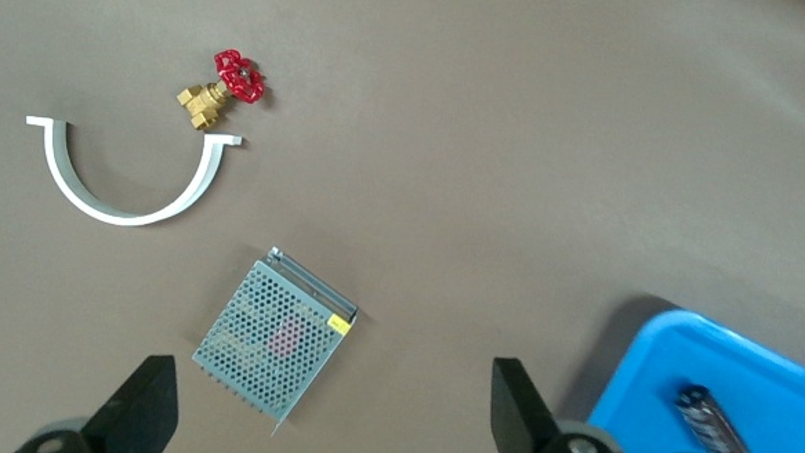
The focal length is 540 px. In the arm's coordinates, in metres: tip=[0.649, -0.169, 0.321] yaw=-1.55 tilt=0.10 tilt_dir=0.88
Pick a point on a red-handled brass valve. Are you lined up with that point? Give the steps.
Red-handled brass valve: pixel (228, 91)
Where the gripper would land: (384, 244)
Gap right in the image ~ -0.132 m
Gap up in the image ~ 0.139 m
Image right, in the arm's axes = (cos(yaw), sin(yaw)) = (cos(-1.55), sin(-1.55)) = (0.021, -1.000)
Image up, in the arm's axes = (-sin(yaw), cos(yaw)) = (1.000, 0.021)
Move = gap right * image right + gap up * image up = -0.132 * (0.021, -1.000) + 0.139 * (1.000, 0.021) = (0.136, 0.135) m
New position = tip + move = (0.649, -0.169) + (0.136, 0.135) = (0.785, -0.034) m
Length of the move = sqrt(0.136**2 + 0.135**2) = 0.192 m
Lined up (within 0.02 m)? 0.192 >= 0.02, so no
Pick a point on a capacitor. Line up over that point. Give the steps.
Capacitor: pixel (710, 421)
Where the gripper would land: (384, 244)
Gap right in the image ~ 0.272 m
Gap up in the image ~ -0.151 m
Image right, in the arm's axes = (cos(yaw), sin(yaw)) = (cos(-1.55), sin(-1.55)) = (0.021, -1.000)
Image up, in the arm's axes = (-sin(yaw), cos(yaw)) = (1.000, 0.021)
Move = gap right * image right + gap up * image up = 0.272 * (0.021, -1.000) + (-0.151) * (1.000, 0.021) = (-0.145, -0.275) m
New position = tip + move = (0.649, -0.169) + (-0.145, -0.275) = (0.504, -0.444) m
Length of the move = sqrt((-0.145)**2 + (-0.275)**2) = 0.311 m
Lined up already (within 0.02 m)? 0.311 >= 0.02, so no
